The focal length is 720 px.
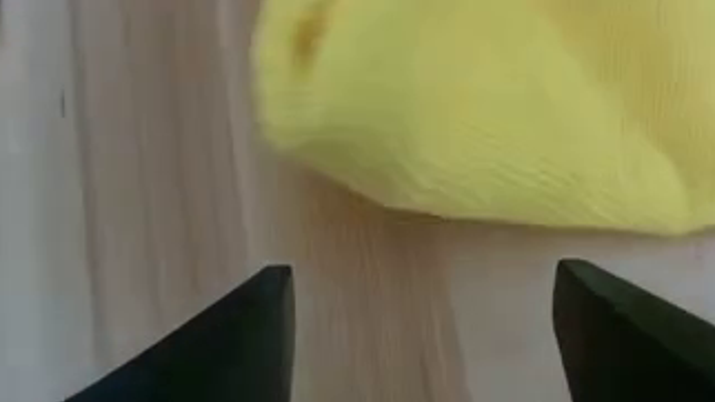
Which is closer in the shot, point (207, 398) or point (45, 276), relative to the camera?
point (207, 398)

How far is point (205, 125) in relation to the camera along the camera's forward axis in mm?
166

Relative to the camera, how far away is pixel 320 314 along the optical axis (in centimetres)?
15.9

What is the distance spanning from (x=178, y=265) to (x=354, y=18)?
0.219 feet

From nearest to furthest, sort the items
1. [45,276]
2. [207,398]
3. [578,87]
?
[207,398]
[45,276]
[578,87]

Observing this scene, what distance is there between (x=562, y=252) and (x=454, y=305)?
1.23 inches

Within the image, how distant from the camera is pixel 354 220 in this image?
16.7 cm

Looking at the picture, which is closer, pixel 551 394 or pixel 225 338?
pixel 225 338

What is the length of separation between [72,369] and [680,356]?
0.385 feet

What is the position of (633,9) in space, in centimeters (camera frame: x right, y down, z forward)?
(7.0, -4.8, 17.9)

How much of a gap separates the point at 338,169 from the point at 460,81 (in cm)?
3.7

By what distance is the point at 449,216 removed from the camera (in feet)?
0.53

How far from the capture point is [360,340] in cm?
15.9

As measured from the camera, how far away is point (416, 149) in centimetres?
15.3

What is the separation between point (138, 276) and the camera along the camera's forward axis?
0.504ft

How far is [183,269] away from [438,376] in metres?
0.06

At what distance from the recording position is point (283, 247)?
0.16 meters

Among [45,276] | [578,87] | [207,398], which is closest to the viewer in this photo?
[207,398]

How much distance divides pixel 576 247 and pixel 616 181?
0.80 inches

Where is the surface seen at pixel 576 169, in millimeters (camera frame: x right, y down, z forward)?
(49, -7, 163)

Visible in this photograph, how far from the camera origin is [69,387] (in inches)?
5.71

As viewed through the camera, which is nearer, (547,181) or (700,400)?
(700,400)

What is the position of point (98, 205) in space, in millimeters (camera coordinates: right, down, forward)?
(-56, 1, 156)
